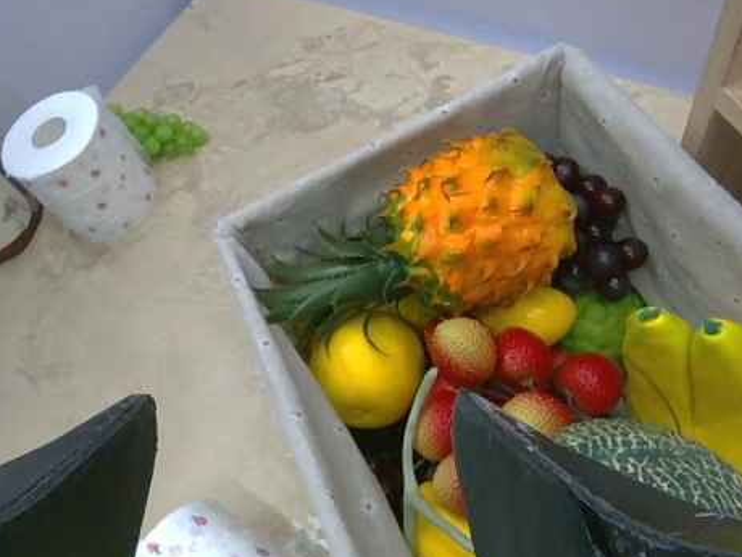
[INFO] the cream-wrapped paper towel roll at (66, 149) physical width (millimetres): 106
[INFO] the pineapple range from camera (millimetres): 337
[INFO] max dimension of the cream-wrapped paper towel roll at (66, 149) (millimetres): 154
[INFO] the cream-wrapped paper towel roll at (66, 149) observed depth (millimetres): 588
